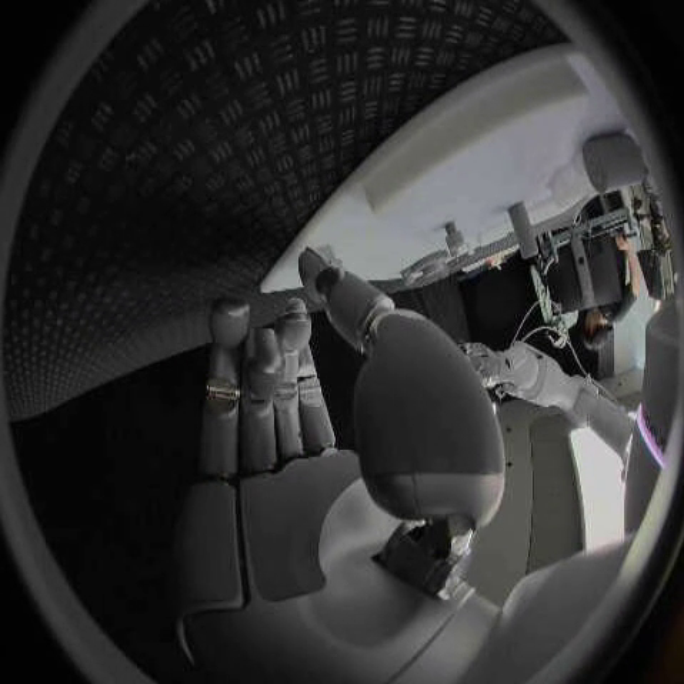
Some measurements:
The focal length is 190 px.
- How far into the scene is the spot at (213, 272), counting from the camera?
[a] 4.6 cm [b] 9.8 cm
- b
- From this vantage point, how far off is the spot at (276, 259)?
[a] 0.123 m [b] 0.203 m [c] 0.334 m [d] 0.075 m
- a
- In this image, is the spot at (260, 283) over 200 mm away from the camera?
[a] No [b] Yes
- a
